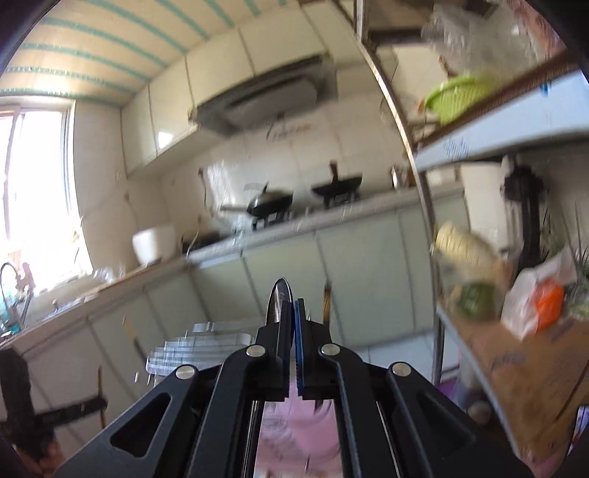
**Please report the distance between the lens and point (199,203). I need it in m. Tell me briefly.**
Around 1.73 m.

**How far does the camera sit from point (458,158)? I need it in m. Tell me briefly.**
Looks like 0.26 m.

**How much distance lies between point (256,217) and point (199,203), point to point? I need it in m. Tell me briefly.**
Looks like 0.71 m.

**Give me the range from the camera to point (221,183). I need it in m. Tell me briefly.**
1.66 m or so.

**How long would a straight line from point (296,75) to point (236,210) be? I need it in m. Tell me briefly.**
The distance is about 0.83 m.

**Depth ordering question: point (236,210) in front of point (345,158) relative to the camera? Answer yes or no.**
yes

**Compute the depth of point (256,217) in camera coordinates. I need it in m. Tell me briefly.**
About 1.33 m from the camera.

**how far apart point (458,158) and point (345,158)
I need it in m. Tell me briefly.**
Just about 1.26 m.

